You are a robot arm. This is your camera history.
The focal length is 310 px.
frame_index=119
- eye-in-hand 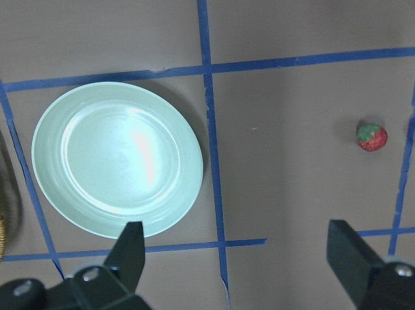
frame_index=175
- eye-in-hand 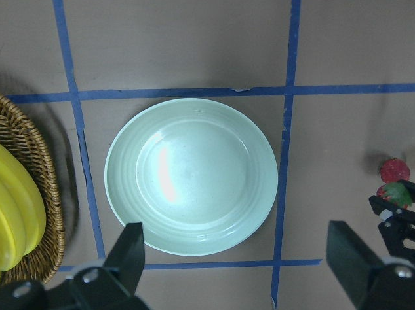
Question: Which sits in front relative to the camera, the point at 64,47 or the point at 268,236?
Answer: the point at 64,47

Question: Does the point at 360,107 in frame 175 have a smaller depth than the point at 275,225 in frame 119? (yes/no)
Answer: yes

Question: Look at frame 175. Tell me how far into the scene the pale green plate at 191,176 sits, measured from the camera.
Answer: 36.8 cm

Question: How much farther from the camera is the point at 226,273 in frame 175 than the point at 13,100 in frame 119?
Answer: 7.1 cm

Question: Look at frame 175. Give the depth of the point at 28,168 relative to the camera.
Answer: 36.4 cm

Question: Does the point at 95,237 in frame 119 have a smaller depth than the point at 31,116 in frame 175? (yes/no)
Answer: no

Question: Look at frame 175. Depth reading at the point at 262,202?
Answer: 36.8 cm

